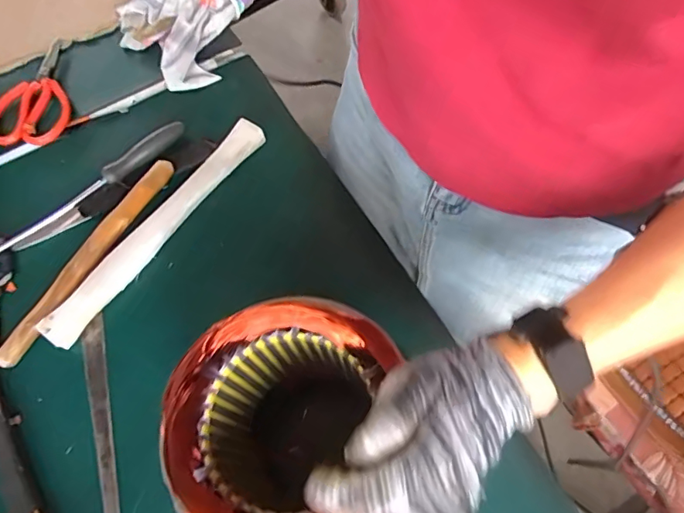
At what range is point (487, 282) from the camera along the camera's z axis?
47.0 centimetres

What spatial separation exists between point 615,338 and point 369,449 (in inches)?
6.02

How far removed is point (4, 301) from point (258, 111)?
1.076 ft

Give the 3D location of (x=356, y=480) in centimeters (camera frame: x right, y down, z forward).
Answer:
(0.7, 10.5, 22.6)

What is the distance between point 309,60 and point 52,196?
1.269m

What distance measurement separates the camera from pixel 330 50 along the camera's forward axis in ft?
5.499

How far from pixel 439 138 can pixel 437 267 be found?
17.7cm

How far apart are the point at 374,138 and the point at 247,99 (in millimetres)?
206

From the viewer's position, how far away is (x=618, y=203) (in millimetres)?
335

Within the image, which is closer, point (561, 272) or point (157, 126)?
point (561, 272)

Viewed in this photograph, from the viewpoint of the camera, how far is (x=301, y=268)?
47.4 centimetres

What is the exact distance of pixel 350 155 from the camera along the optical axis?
0.527 meters

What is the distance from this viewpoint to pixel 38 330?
0.458 m

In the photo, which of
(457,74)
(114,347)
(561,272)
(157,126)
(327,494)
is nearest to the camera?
(327,494)

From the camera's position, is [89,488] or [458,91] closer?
[458,91]

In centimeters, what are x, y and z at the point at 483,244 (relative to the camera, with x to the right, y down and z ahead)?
(12.9, -1.1, 44.2)

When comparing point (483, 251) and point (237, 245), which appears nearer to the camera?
point (483, 251)

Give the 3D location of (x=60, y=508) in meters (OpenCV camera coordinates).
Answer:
(-0.234, 0.210, 0.411)

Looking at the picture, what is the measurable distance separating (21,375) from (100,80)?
14.39 inches

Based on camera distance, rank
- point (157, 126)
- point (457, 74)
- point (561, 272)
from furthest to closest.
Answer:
point (157, 126) > point (561, 272) > point (457, 74)

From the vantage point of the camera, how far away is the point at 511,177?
0.346m

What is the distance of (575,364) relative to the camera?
0.261 meters

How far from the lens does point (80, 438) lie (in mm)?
441
